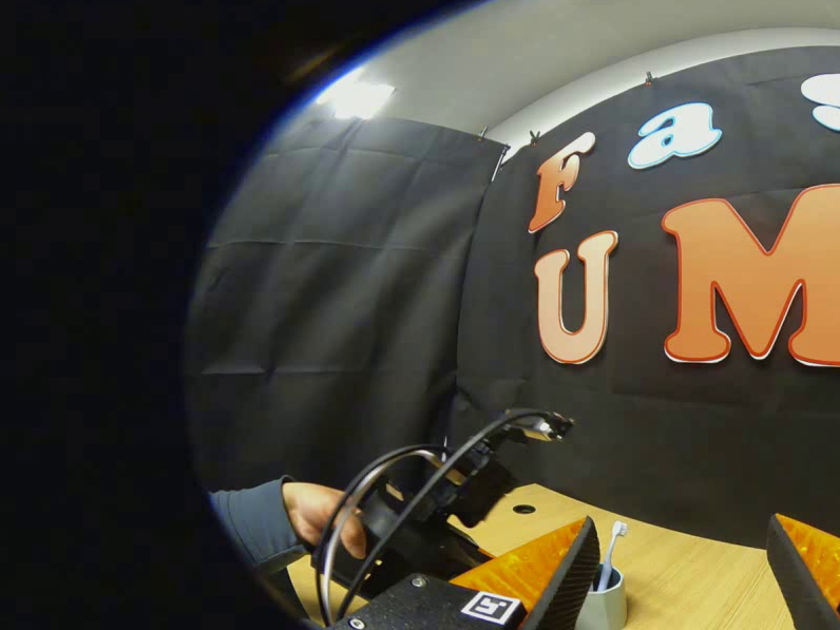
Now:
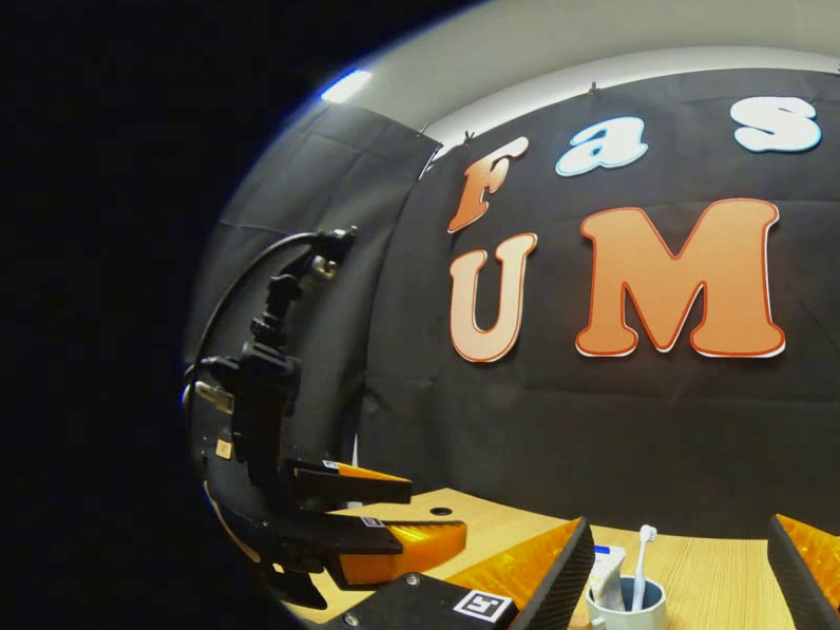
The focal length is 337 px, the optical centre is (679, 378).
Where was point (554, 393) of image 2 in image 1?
[644, 398]
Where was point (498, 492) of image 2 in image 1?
[585, 492]
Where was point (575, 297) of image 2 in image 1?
[662, 297]
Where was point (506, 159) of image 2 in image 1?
[575, 156]
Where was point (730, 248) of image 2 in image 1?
[829, 241]
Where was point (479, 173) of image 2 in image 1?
[551, 171]
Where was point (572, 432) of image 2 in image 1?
[662, 439]
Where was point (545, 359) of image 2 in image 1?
[633, 363]
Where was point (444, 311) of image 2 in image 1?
[532, 312]
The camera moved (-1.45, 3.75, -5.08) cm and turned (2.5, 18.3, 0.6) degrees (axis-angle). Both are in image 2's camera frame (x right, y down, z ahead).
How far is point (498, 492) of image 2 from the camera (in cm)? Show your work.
Match in image 1: (585, 492)
Lens distortion: too large to triangulate
Estimated depth ≈ 65.8 cm
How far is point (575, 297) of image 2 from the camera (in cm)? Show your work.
Match in image 1: (662, 297)
Lens distortion: too large to triangulate
Estimated depth ≈ 57.6 cm
